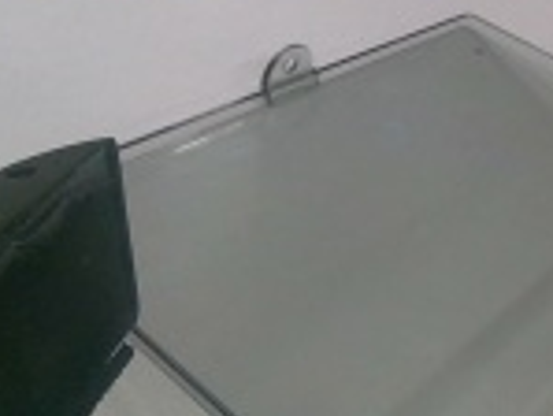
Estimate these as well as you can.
Estimate how far from the lens the lid @ (436, 265) is.
8.7 inches
Distance of the spot at (113, 94) from the lens?
8.9 inches
Quick one: depth of the spot at (250, 128)?
9.1 inches
Tell me which of the spot at (309, 414) and the spot at (506, 306) is more distant from the lens.
the spot at (506, 306)
Looking at this photo, what's the depth of the spot at (165, 105)?
9.0 inches
Camera-to-spot at (239, 83) range?
9.5 inches
